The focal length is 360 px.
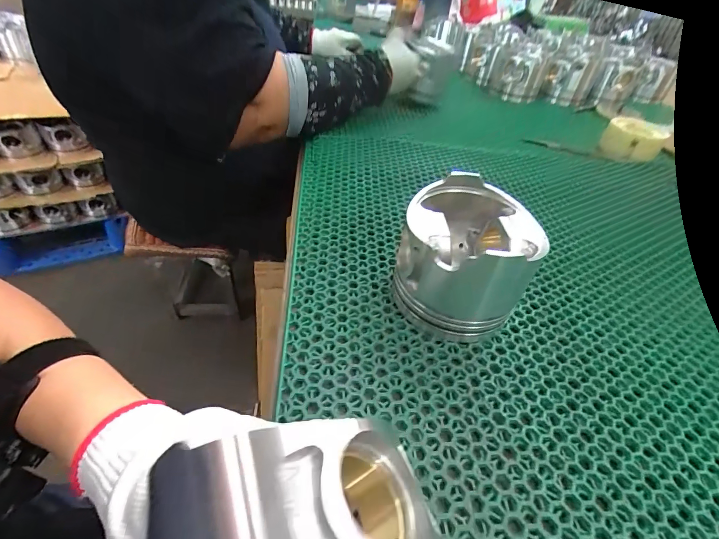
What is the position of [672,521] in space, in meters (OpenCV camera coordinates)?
(0.196, 0.158, 0.224)

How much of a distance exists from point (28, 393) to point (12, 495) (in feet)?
0.214

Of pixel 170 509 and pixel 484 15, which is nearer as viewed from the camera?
pixel 170 509

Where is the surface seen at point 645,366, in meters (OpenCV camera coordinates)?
(0.246, 0.084, 0.308)

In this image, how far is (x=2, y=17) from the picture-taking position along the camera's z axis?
107.6cm

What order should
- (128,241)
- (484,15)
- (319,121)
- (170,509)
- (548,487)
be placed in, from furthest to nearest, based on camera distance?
(484,15) > (128,241) > (319,121) > (548,487) > (170,509)

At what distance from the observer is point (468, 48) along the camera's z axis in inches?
36.45

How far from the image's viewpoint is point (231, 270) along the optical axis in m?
0.944

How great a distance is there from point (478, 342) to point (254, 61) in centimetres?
45.3

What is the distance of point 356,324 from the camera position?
0.314 metres

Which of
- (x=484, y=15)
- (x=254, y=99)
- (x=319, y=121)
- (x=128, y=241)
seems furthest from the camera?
(x=484, y=15)

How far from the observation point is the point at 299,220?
0.412m

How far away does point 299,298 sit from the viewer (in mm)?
329

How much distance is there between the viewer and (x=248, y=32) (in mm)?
489

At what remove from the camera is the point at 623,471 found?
0.243 metres

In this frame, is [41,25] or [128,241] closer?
[41,25]

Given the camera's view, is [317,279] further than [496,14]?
No

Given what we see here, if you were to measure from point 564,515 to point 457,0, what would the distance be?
1.343 meters

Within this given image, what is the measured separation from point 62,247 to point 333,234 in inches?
47.31

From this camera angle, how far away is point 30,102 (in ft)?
3.227

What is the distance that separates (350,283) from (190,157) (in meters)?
0.471

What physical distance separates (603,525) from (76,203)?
4.437 ft

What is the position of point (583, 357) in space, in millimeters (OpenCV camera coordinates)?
(194, 76, 309)
